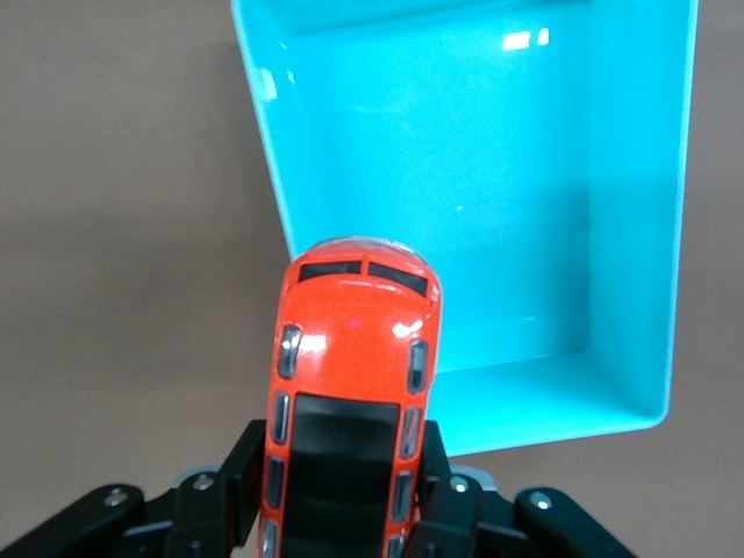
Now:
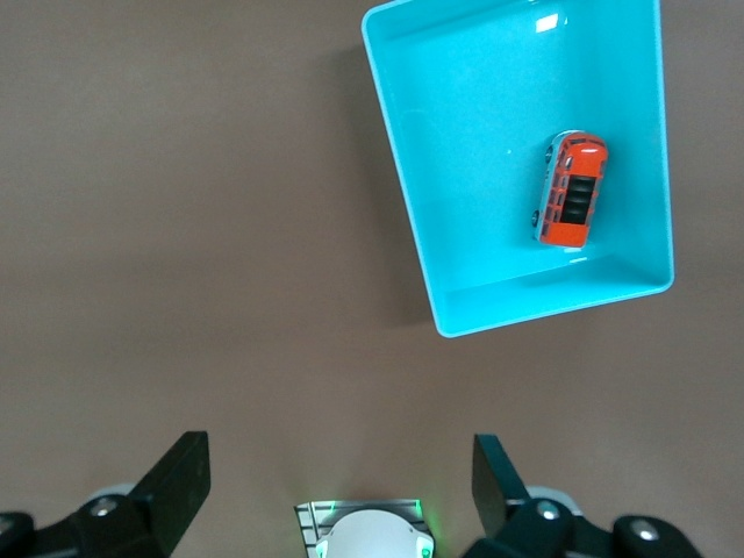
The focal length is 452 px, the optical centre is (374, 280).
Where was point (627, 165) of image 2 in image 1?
[616, 244]
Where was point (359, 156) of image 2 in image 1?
[251, 199]
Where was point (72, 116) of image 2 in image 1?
out of view
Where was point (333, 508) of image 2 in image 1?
out of view
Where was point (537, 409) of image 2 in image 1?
hidden
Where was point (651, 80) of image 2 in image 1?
[666, 137]
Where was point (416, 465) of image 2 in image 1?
out of view
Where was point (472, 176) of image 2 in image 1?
[408, 237]
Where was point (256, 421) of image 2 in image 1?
hidden
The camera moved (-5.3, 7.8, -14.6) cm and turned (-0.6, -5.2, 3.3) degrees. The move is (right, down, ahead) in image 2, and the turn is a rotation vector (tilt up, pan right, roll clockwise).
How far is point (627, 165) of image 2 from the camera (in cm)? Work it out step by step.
In image 1: (616, 244)
Lens distortion: small
Without the rotation = (616, 244) rotated by (0.6, 5.2, -3.3) degrees = (669, 221)
Shift in y = 221 - 165 = 56 px
Pixels from centre = 221 - 280 = -59 px
Depth = (focal length * move down - pixels from centre * move ahead) / shift = (452 * 7.8 - (-59) * (-14.6)) / 56 = (3525.6 - 861.4) / 56 = 2664.2 / 56 = 47.6 cm
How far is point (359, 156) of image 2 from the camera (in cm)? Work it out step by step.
In image 1: (251, 199)
Lens distortion: small
Without the rotation = (251, 199) rotated by (0.6, 5.2, -3.3) degrees = (289, 202)
Shift in x = 289 - 359 = -70 px
Pixels from centre = 289 - 374 = -85 px
Depth = (focal length * move right - pixels from centre * move ahead) / shift = (452 * (-5.3) - (-85) * (-14.6)) / (-70) = (-2395.6 - 1241) / (-70) = -3636.6 / (-70) = 52.0 cm
